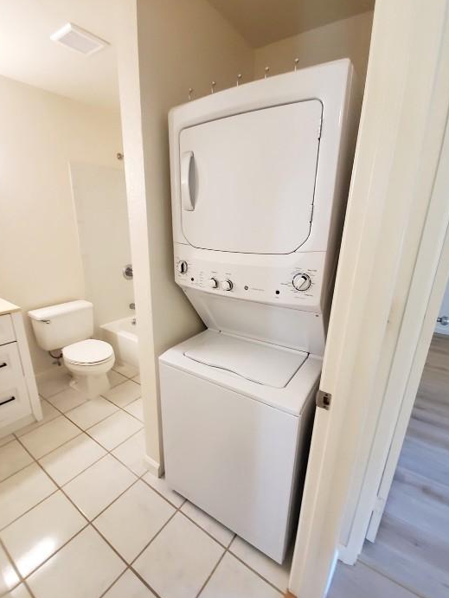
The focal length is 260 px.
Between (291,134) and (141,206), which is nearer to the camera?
(291,134)

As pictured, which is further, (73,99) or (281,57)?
(73,99)

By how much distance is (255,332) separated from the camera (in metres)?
1.26

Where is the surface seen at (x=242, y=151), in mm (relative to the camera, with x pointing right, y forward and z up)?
(63, 910, 517)

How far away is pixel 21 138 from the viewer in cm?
192

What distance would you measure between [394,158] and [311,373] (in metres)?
0.77

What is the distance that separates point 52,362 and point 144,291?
5.88ft

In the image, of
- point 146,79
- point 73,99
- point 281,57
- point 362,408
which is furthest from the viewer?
point 73,99

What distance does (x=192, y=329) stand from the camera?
147 centimetres

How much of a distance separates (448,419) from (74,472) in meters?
2.66

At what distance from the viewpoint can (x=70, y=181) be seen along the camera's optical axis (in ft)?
7.33

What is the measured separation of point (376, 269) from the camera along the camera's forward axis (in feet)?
2.08

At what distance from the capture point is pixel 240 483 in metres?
1.09

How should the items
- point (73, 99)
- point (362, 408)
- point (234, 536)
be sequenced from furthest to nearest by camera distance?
point (73, 99) → point (234, 536) → point (362, 408)

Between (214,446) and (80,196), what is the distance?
2306 mm

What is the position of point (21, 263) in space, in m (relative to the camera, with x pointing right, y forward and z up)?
(-1.62, 2.06, 0.28)

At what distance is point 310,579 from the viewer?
3.16 ft

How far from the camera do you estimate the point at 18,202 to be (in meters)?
1.98

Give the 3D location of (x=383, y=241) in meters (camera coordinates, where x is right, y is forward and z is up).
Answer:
(0.37, 0.61, 0.14)

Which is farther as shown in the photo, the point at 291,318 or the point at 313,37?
the point at 313,37

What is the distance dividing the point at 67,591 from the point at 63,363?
1.73 metres

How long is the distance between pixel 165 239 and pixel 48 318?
1.48 meters

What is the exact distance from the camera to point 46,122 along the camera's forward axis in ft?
6.64
